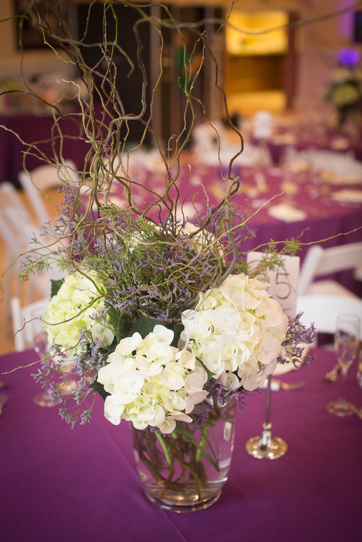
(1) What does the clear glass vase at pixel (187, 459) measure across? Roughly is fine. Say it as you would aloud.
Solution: sixteen centimetres
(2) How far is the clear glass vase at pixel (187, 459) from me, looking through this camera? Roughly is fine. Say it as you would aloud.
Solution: one hundred nineteen centimetres
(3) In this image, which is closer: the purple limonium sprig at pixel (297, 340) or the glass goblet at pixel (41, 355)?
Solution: the purple limonium sprig
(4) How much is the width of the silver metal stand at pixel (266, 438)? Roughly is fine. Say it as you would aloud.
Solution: six centimetres
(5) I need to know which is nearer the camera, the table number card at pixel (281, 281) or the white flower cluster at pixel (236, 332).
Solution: the white flower cluster
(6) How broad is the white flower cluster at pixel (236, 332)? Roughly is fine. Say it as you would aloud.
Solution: fifteen centimetres
